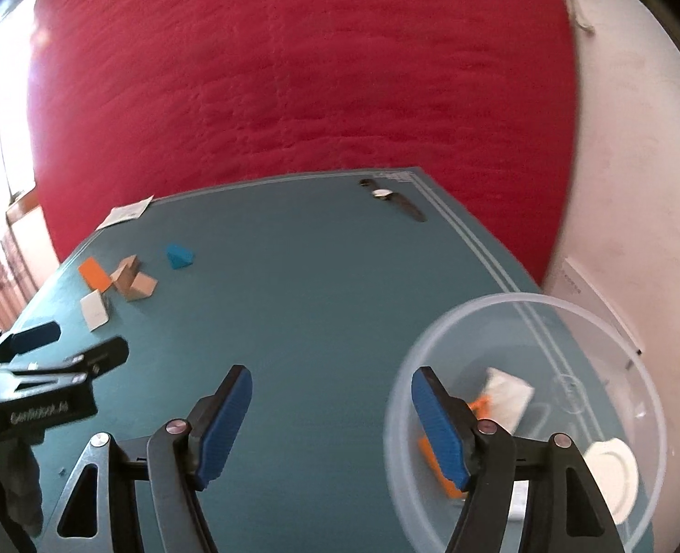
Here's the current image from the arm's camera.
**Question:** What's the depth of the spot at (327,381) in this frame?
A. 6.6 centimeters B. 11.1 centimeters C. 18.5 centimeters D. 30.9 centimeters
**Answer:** C. 18.5 centimeters

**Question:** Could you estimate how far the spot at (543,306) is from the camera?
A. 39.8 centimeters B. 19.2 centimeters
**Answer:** B. 19.2 centimeters

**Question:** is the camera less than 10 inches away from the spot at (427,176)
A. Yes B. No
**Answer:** B. No

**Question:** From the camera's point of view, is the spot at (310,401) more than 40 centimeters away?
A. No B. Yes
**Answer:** A. No

